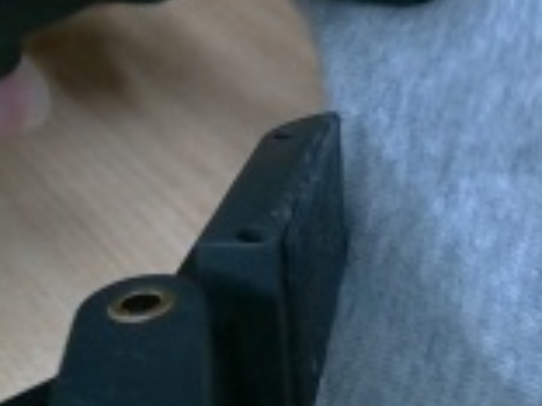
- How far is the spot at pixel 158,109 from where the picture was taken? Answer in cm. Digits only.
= 15.6
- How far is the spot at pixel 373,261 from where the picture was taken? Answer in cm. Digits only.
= 8.6
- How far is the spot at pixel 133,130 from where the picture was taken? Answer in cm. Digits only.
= 15.7
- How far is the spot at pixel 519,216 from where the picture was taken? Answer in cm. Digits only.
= 7.7
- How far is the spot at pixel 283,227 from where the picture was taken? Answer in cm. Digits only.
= 7.1
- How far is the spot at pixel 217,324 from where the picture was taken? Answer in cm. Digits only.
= 7.1
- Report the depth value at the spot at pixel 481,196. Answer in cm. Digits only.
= 8.0
